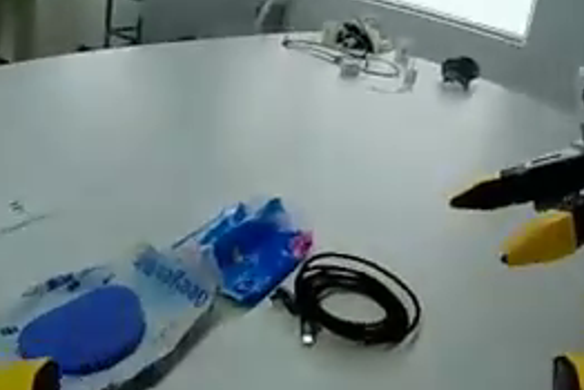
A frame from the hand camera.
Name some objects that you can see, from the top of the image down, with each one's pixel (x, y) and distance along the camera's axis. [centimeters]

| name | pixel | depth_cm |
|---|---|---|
| small black device | [462, 72] | 150.3 |
| blue plastic package | [255, 246] | 46.7 |
| coiled black cable | [322, 275] | 44.5 |
| blue oval object | [99, 328] | 32.1 |

